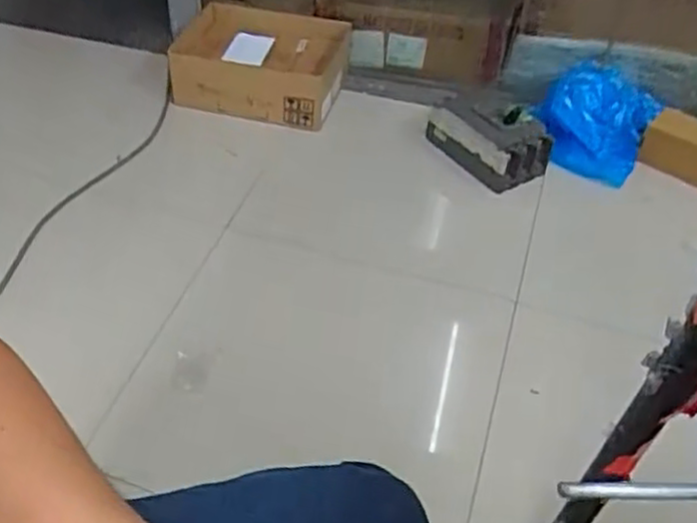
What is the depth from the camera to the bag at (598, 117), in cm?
158.4
